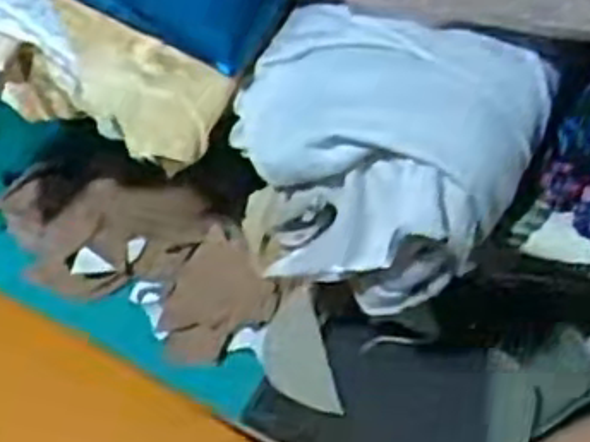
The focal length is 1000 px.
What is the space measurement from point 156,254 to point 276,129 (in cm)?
33.9

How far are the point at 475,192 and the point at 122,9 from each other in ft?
0.861

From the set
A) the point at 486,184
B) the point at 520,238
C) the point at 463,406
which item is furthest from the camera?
the point at 463,406

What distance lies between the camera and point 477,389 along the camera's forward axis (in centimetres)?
85.4

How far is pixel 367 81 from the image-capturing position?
605 millimetres

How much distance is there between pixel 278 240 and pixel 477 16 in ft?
0.666

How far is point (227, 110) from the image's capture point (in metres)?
0.665

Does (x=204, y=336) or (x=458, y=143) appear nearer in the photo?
(x=458, y=143)

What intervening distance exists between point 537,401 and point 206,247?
32.9cm

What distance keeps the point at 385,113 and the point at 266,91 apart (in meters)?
0.092

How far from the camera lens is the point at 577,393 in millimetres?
835

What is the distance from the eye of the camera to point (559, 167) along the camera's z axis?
63.6 centimetres

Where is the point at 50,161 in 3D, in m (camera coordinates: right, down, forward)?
(-0.232, -0.056, 0.943)

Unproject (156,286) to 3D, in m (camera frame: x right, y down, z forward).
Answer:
(-0.126, 0.060, 0.911)

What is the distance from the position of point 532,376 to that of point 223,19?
1.343 ft

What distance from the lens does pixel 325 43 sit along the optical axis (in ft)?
2.062

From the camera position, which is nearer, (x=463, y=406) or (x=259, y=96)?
(x=259, y=96)

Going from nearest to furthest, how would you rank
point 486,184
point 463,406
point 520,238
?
point 486,184 → point 520,238 → point 463,406

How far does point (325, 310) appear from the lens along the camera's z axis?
2.870 feet

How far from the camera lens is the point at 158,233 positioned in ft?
3.081

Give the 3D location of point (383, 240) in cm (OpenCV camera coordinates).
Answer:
(5.3, 1.2, 61.1)

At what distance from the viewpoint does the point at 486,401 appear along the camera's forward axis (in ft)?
2.784

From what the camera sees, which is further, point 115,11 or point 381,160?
point 115,11
